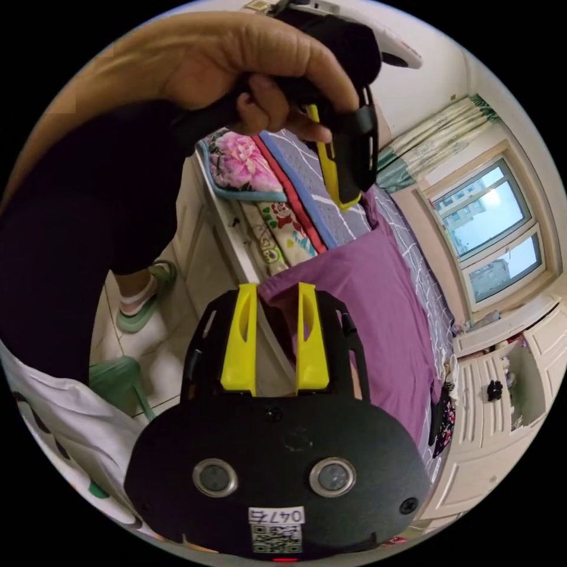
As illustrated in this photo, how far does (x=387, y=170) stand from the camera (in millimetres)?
1280

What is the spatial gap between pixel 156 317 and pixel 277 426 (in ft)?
2.162

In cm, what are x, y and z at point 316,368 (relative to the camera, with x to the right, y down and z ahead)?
(1.5, 3.4, 6.5)

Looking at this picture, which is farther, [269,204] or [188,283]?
[188,283]

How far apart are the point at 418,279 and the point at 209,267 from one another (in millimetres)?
1082

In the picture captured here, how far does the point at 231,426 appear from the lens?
40 mm

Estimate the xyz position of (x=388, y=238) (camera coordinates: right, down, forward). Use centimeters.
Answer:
(38.4, -17.9, 51.3)

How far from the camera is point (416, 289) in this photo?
650 mm

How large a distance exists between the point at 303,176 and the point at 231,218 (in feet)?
0.520

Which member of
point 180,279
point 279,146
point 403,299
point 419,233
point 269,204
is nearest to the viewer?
point 269,204

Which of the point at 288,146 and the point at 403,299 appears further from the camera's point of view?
the point at 403,299

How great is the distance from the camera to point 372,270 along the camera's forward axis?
28.7cm

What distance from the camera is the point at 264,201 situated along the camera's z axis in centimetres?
21.0

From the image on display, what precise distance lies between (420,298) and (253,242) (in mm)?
842

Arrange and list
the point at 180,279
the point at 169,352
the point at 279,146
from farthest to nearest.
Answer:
the point at 180,279, the point at 169,352, the point at 279,146

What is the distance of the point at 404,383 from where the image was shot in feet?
0.818

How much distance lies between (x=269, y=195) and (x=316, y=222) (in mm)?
79

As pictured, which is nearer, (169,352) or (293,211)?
(293,211)

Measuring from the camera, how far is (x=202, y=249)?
340mm

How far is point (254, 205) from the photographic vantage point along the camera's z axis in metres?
0.211

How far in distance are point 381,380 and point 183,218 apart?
589mm

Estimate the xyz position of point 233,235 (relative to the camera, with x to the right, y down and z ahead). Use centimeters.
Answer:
(-6.7, -7.3, 21.9)

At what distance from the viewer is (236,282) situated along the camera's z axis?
24.5 cm
